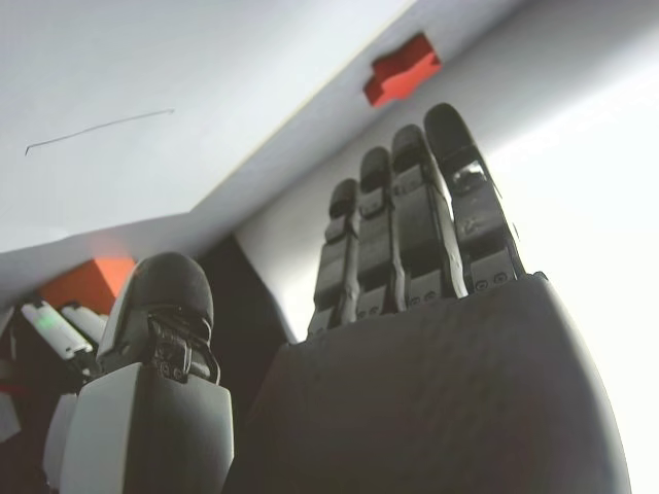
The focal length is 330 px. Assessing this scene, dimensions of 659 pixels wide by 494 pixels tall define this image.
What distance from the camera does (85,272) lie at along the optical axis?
0.20 m

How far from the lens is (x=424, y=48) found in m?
0.18

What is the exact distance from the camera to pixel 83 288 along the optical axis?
20.3cm

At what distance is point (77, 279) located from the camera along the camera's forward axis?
202 mm
